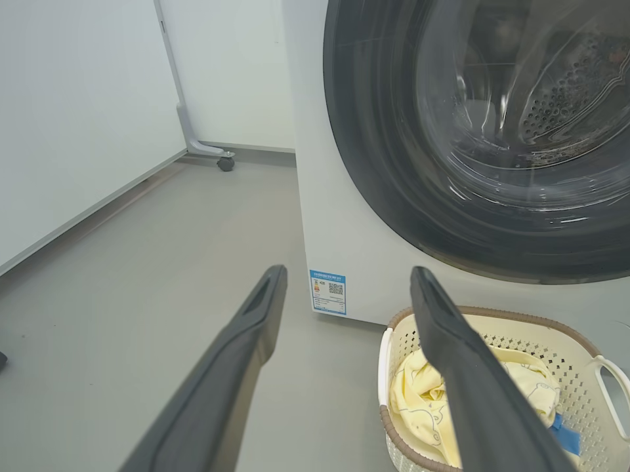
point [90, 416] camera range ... 52.8 cm
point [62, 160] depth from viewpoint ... 82.9 cm
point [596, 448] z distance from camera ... 34.3 cm
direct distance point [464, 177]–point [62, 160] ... 92.3 cm
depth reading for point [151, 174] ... 109.9 cm
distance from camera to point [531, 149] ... 35.8 cm
